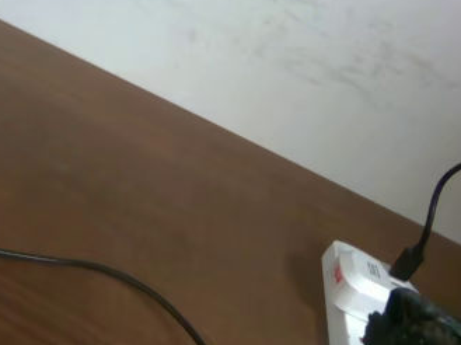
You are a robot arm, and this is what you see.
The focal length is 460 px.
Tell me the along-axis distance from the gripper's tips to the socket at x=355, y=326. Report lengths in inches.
7.6
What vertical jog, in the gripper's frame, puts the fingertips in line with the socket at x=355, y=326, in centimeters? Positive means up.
-20.9
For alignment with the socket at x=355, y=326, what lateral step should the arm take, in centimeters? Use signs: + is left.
-14.6
